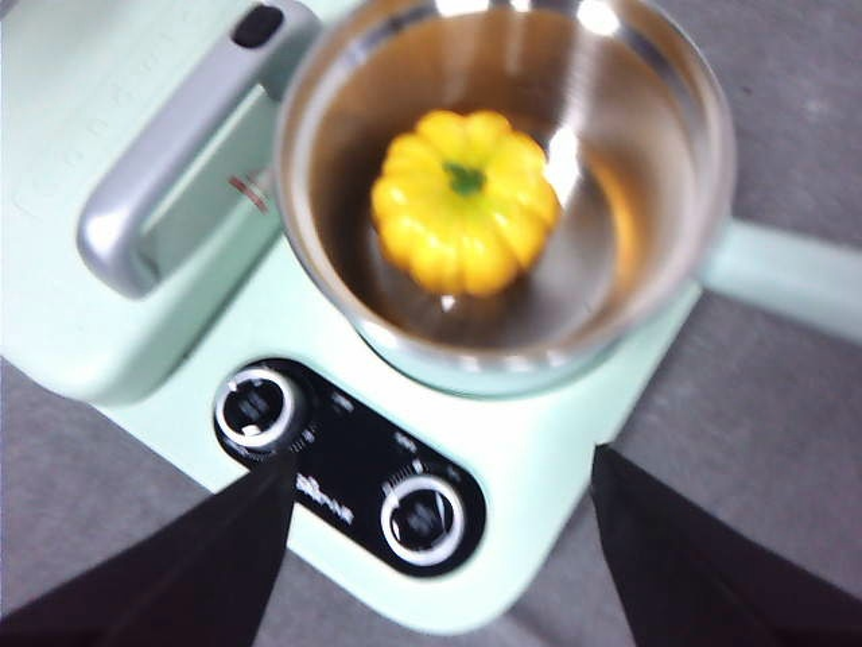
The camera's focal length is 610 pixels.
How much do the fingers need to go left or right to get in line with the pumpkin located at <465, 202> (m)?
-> Right by 0.009m.
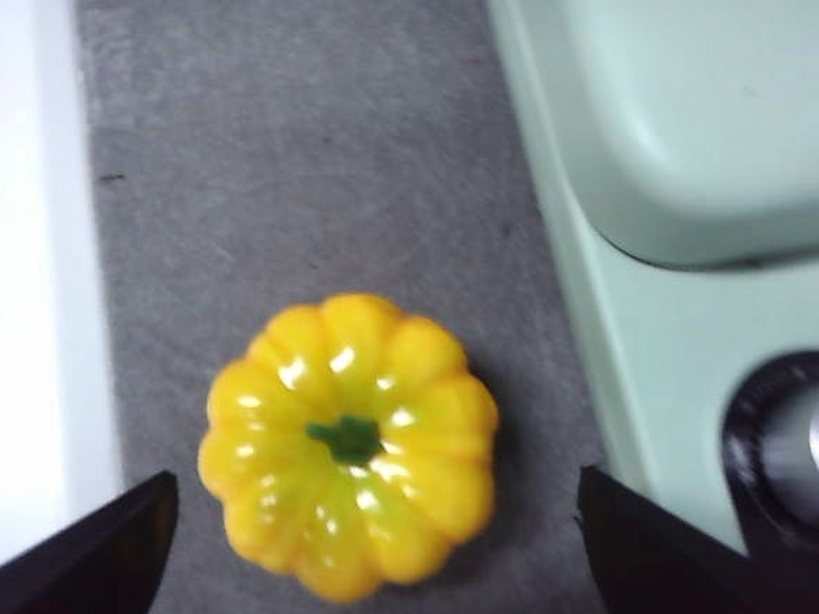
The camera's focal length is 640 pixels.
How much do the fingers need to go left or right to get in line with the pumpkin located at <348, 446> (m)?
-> Left by 0.008m.
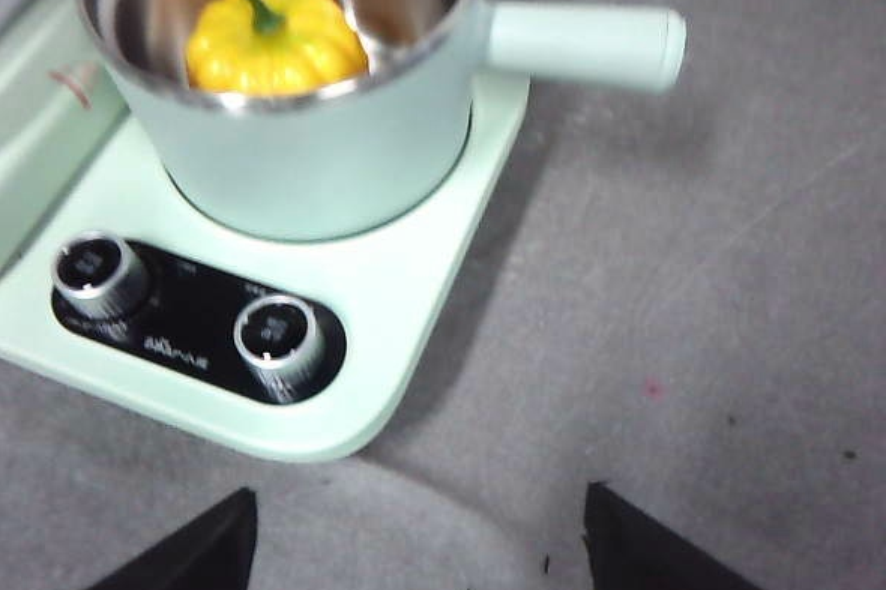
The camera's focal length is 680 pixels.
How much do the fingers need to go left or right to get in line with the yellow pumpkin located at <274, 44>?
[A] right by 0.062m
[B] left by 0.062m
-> B
